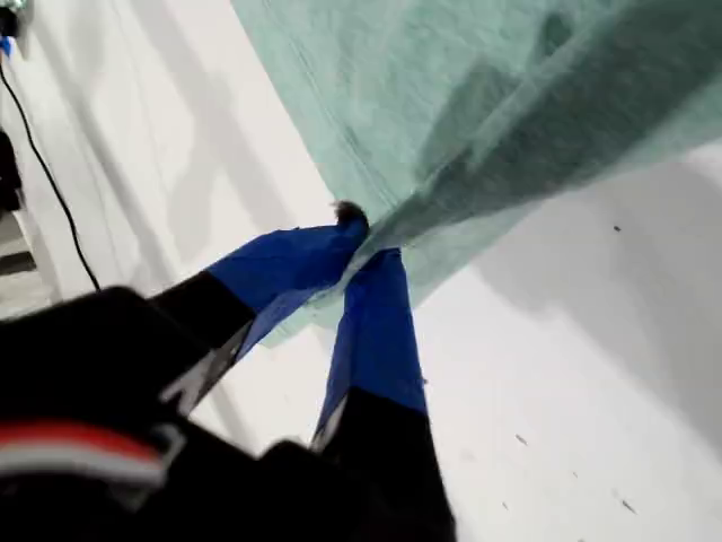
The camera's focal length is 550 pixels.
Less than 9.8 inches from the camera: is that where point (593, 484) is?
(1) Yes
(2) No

(1)

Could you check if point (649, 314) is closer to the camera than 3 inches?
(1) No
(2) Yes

(1)

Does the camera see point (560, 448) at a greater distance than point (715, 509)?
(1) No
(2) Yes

(2)

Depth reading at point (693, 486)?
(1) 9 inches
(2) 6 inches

(2)

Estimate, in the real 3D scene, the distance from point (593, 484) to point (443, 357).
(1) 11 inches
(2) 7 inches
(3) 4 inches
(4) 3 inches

(4)

